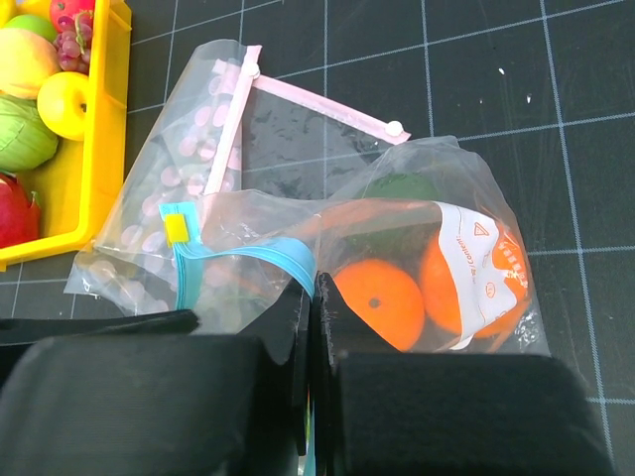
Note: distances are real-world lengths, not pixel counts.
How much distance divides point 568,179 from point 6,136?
59.2 centimetres

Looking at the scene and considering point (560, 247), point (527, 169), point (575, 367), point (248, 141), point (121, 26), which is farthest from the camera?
point (121, 26)

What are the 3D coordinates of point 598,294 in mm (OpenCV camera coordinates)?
(209, 42, 287)

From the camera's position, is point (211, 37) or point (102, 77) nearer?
point (102, 77)

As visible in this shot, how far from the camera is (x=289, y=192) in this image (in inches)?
15.44

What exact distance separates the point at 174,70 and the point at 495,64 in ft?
1.222

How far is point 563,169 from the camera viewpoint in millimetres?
314

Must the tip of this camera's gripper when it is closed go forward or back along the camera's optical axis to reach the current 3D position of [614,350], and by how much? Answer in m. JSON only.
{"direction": "forward", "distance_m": 0.127}

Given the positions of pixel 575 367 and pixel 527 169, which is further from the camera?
pixel 527 169

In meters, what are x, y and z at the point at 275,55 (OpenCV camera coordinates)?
(-0.050, -0.207, 0.438)

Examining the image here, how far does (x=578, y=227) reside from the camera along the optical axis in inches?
11.86

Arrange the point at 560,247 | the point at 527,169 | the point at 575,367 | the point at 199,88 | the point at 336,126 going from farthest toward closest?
1. the point at 199,88
2. the point at 336,126
3. the point at 527,169
4. the point at 560,247
5. the point at 575,367

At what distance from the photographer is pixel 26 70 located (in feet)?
1.443

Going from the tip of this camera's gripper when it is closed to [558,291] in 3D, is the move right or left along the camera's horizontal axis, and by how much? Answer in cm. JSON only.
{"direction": "right", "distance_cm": 18.6}

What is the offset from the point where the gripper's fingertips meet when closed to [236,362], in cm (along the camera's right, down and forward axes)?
(-0.4, -0.7, -11.6)

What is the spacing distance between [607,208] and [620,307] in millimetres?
76

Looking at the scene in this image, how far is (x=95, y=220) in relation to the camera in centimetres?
40.5

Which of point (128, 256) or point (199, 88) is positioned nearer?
point (128, 256)

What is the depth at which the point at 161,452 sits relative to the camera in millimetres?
29

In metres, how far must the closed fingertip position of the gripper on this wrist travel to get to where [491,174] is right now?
0.247

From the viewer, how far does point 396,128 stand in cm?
36.7

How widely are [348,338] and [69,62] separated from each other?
1.716 ft

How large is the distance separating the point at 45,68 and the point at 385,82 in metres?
0.395

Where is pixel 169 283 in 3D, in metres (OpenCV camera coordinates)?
(-0.156, 0.047, 0.401)

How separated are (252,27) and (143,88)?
16.3 cm

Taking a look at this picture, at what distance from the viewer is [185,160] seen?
432 millimetres

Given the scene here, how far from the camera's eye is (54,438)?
29mm
